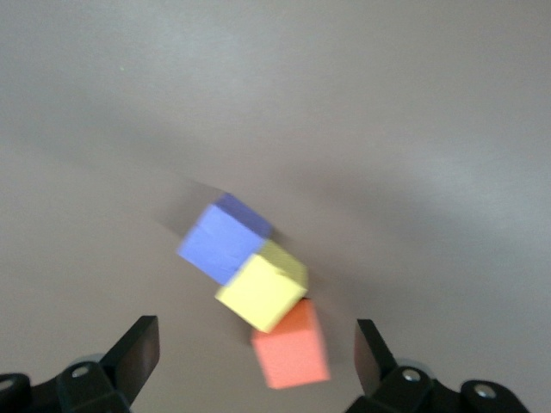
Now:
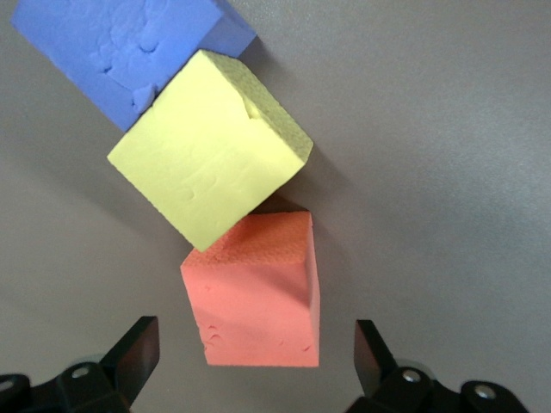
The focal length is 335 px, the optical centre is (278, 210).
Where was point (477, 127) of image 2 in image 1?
[379, 246]
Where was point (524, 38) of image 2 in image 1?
[387, 209]
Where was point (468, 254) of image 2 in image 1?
[393, 304]
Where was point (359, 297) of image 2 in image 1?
[343, 337]
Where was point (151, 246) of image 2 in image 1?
[226, 329]
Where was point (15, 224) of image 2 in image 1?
hidden
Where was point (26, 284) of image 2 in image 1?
hidden
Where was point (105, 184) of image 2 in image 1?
[198, 300]
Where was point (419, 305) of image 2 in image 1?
hidden
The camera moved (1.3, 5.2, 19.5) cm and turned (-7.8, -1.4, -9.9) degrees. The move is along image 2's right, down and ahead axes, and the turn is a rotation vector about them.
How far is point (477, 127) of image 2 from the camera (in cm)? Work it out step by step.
In image 1: (379, 246)
Lens distortion: small
Corrected for the turn = (379, 246) rotated by (7.8, 1.4, 9.9) degrees = (383, 218)
Shift in x = 383 - 477 = -94 px
Pixels from centre = 383 - 278 = 105 px
Depth = (focal length × move right - pixels from centre × move ahead) / shift = (335 × 1.3 - 105 × 19.5) / (-94) = (435.5 - 2047.5) / (-94) = -1612 / (-94) = 17.1 cm
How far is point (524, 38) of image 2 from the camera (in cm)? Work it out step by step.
In image 1: (387, 209)
Lens distortion: small
Corrected for the turn = (387, 209) rotated by (7.8, 1.4, 9.9) degrees = (399, 183)
Shift in y = 183 - 38 = 145 px
Pixels from centre = 183 - 210 = -27 px
Depth = (focal length × move down - pixels from centre × move ahead) / shift = (335 × 5.2 - (-27) × 19.5) / 145 = (1742 - (-526.5)) / 145 = 2268.5 / 145 = 15.6 cm
